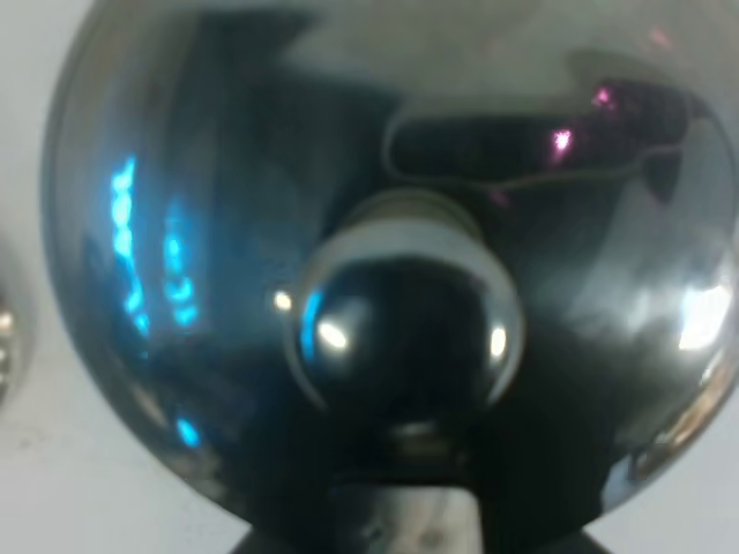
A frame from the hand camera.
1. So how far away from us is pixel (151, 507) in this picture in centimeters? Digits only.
23.0
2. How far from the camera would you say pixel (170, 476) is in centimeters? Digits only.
22.8
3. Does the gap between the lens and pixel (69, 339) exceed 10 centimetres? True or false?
True
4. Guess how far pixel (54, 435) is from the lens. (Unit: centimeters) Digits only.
22.4
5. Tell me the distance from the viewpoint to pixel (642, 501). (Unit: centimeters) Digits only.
23.3
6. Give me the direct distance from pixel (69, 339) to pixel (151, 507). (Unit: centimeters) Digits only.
6.4
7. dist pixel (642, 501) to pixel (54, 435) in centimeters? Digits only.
19.3
